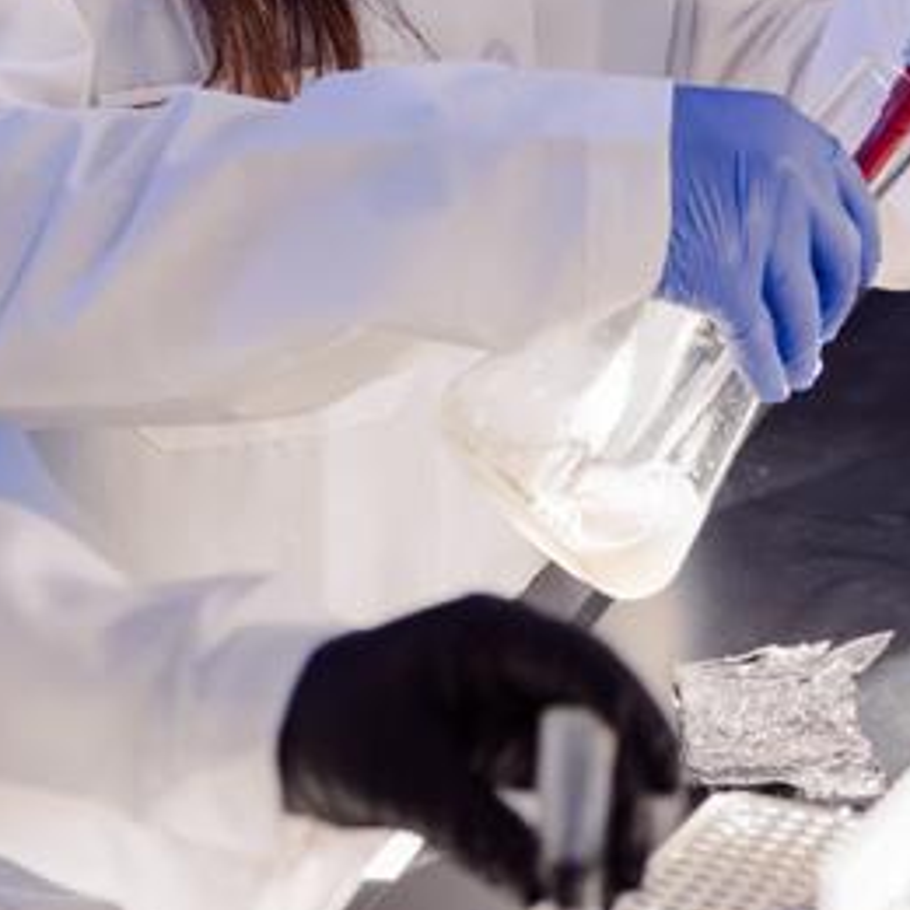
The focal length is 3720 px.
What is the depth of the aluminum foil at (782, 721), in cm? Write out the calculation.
Endpoints: (691, 782), (892, 637)
Real size ≈ 10.7 cm
Size in the image = √((892 - 691)² + (782 - 637)²) = 248 px
Depth = focal length × real size / size in the image = 3720 × 10.7 / 248 = 160.5 cm
